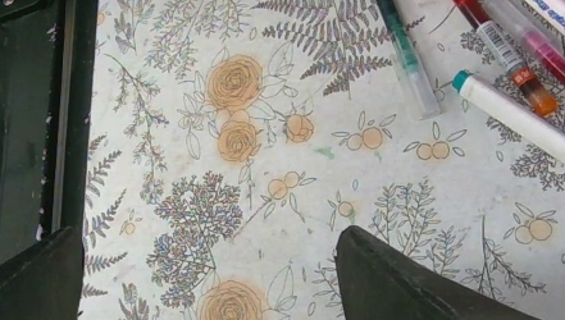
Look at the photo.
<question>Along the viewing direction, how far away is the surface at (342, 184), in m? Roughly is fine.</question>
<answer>0.32 m</answer>
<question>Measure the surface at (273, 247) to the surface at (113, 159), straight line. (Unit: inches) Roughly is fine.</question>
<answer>5 in</answer>
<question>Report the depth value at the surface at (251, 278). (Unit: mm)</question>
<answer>316 mm</answer>
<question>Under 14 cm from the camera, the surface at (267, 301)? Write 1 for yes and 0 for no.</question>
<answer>0</answer>
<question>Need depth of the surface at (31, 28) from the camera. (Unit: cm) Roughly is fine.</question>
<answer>44 cm</answer>
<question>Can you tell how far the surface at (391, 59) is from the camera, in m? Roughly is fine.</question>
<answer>0.33 m</answer>
